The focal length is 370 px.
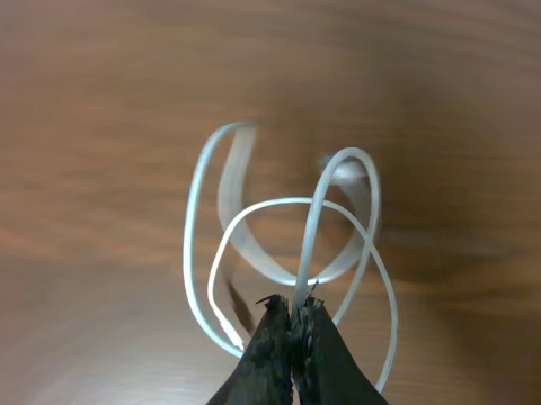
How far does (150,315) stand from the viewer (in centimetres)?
24.6

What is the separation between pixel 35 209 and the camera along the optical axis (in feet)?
0.86

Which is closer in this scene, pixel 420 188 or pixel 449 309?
pixel 449 309

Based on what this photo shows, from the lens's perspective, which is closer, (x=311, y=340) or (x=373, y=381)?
(x=311, y=340)

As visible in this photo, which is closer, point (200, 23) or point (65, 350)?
point (65, 350)

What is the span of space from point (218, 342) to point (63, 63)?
242mm

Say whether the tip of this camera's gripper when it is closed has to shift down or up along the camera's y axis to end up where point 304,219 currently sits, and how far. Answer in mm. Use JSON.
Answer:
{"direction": "up", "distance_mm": 22}

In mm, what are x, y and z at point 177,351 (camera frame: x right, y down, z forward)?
(-60, 97, 241)

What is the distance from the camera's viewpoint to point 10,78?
287 millimetres

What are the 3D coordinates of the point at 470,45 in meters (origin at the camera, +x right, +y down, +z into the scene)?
(0.166, -0.131, 0.293)

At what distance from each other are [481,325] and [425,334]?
40 millimetres

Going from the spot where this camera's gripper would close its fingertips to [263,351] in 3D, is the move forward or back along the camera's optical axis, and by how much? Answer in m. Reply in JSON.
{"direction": "back", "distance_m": 0.028}

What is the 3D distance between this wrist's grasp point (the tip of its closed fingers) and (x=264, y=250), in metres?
0.16

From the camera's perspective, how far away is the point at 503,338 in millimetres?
240

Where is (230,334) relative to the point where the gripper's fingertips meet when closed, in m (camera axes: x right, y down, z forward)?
(-0.031, 0.053, 0.148)

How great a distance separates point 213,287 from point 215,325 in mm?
25

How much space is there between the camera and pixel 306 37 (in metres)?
0.29

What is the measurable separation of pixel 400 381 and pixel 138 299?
0.18 meters

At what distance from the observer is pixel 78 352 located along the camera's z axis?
9.51 inches

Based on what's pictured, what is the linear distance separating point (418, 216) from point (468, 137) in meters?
0.08

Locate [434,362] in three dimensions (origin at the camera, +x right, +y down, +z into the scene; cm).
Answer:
(10.9, 10.7, 23.8)

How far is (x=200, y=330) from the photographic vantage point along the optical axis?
24.4cm

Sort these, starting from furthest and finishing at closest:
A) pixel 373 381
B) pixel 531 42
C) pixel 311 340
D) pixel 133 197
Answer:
pixel 531 42
pixel 133 197
pixel 373 381
pixel 311 340

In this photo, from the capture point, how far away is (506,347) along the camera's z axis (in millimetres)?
239

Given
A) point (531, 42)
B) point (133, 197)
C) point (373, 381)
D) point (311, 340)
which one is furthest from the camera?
point (531, 42)

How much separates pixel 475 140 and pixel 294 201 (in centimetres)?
14.9

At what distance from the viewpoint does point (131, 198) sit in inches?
10.43
